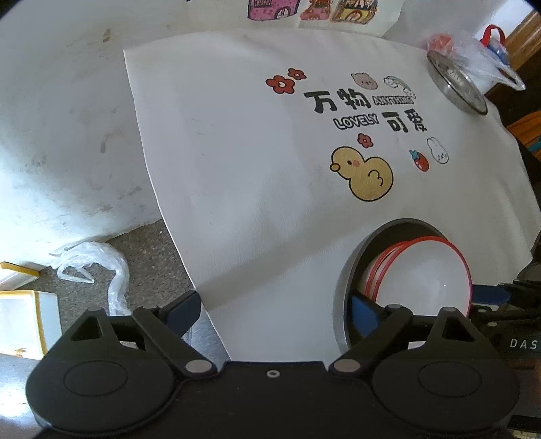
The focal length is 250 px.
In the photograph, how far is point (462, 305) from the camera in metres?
0.140

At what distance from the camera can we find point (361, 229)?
21.0cm

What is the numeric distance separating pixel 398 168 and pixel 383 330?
218mm

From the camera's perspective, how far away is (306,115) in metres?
0.232

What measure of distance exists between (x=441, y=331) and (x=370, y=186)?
0.180 metres

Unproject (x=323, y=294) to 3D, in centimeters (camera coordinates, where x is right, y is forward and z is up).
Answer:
(3.8, 18.7, -4.7)

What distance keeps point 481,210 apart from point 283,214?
0.979 ft

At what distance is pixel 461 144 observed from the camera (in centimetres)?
29.8

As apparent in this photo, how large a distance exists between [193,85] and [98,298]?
75.8 centimetres

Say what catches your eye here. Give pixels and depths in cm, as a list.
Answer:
- bowls [422,277]: 15.0 cm

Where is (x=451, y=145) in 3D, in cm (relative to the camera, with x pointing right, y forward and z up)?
(26.1, 28.7, 12.9)

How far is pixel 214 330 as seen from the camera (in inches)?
6.56

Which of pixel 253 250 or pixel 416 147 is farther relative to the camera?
pixel 416 147

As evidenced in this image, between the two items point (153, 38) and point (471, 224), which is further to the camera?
point (471, 224)

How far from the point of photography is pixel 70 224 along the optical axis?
507mm

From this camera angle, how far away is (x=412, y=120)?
0.904ft

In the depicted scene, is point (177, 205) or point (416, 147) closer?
point (177, 205)

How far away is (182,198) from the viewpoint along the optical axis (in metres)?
0.183
